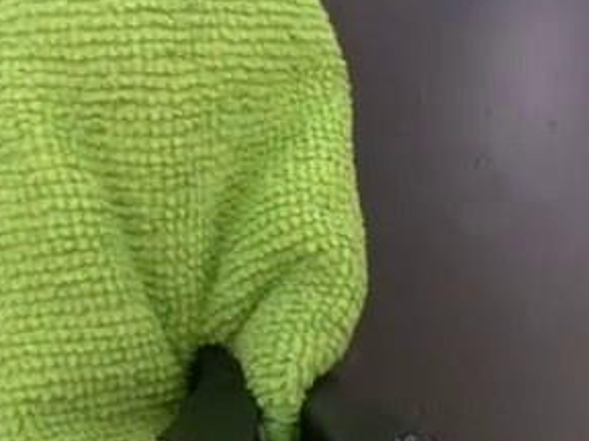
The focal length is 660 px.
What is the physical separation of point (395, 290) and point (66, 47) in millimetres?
71

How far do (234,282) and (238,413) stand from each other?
0.027m

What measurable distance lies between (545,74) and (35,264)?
0.124 meters

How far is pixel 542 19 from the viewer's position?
0.172 m

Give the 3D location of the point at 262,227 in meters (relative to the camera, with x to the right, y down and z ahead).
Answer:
(-0.005, 0.001, 0.102)

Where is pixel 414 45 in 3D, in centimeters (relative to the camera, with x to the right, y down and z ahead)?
(2.5, -3.8, 15.3)

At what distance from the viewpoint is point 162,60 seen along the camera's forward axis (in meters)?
0.102

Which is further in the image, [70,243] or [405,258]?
[405,258]

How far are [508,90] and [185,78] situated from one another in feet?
0.275

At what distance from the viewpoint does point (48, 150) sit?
3.86 inches

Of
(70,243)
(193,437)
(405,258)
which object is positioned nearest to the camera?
(193,437)

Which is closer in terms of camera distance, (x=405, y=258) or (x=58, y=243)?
(x=58, y=243)

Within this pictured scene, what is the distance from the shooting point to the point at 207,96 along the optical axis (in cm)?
10.4

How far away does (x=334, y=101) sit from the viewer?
0.360ft

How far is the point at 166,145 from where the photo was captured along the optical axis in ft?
0.337

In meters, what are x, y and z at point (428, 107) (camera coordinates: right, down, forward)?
(0.027, -0.023, 0.147)

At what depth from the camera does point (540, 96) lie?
160 millimetres

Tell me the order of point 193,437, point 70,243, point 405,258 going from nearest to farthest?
point 193,437 → point 70,243 → point 405,258

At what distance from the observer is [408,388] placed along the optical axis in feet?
0.382

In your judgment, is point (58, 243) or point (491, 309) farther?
point (491, 309)

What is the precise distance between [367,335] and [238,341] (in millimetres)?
28

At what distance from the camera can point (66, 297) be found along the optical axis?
9.4 cm
